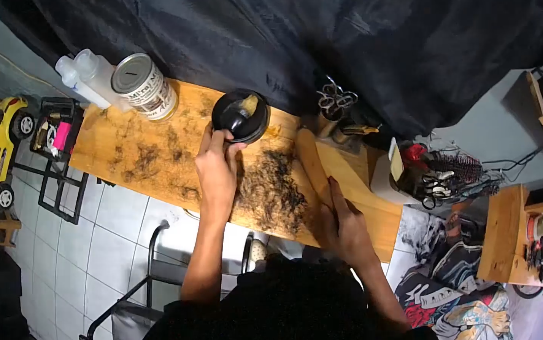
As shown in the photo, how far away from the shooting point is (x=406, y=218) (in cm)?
129.5

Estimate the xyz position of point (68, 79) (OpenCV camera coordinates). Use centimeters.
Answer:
(-40.5, -19.9, 31.3)

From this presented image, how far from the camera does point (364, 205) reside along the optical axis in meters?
0.436

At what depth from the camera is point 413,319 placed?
0.908 meters

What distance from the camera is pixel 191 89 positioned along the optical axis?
0.466 metres

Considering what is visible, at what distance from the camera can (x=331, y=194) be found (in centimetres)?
38.6

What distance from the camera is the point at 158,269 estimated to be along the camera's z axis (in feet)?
3.902

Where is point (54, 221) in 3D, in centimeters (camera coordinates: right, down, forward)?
(-170.3, 37.2, 120.4)

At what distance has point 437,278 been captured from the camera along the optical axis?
0.954 metres

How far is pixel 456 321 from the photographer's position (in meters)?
0.636

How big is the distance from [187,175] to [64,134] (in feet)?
2.657

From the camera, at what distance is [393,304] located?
0.307 metres

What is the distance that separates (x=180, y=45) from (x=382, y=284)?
1.662 feet

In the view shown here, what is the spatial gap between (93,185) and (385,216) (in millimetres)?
1710

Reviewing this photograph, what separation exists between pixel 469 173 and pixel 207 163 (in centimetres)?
75.8

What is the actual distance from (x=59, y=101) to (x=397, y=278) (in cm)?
214.4

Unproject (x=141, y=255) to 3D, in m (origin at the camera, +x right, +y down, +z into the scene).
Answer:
(-0.810, 0.526, 1.226)

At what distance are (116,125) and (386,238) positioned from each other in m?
0.633
